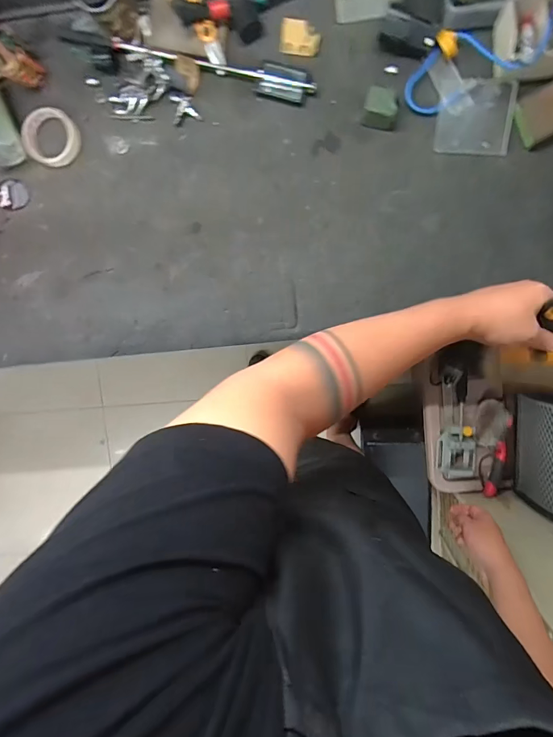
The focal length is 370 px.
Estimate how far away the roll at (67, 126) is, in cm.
62.2
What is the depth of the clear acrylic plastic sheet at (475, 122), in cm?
58.5
